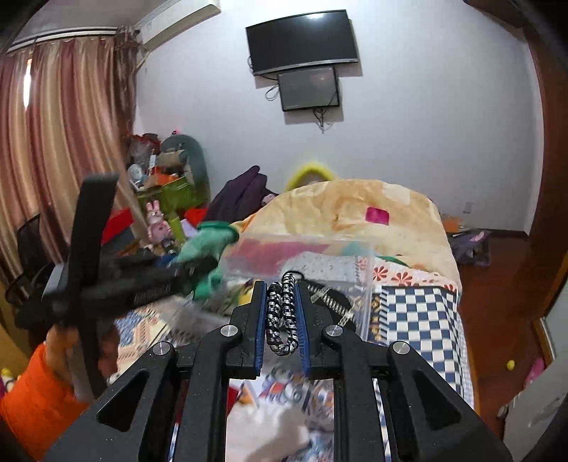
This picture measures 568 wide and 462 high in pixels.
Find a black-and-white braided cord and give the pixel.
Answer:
(281, 313)

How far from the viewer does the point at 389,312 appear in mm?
243

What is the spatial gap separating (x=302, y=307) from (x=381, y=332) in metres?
0.19

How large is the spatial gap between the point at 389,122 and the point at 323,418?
5.136ft

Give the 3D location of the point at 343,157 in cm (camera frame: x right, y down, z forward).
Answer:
(46.1, -54.8, 142.8)

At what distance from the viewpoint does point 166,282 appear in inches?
5.45

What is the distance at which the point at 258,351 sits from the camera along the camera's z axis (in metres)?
0.07

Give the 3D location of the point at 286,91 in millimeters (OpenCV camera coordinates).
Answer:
(59, -959, 1236)

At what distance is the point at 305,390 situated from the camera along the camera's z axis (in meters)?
0.18

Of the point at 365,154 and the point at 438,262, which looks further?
the point at 365,154

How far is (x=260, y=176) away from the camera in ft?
3.51

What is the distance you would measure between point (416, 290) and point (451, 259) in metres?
0.38

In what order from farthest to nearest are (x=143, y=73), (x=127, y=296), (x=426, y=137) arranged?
(x=143, y=73) > (x=426, y=137) > (x=127, y=296)

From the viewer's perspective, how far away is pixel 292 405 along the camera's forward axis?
168 millimetres

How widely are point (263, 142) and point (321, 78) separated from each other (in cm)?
64.9

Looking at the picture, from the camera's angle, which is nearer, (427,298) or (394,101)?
(427,298)

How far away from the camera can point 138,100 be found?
1.61 m

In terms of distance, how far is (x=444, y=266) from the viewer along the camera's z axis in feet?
1.49
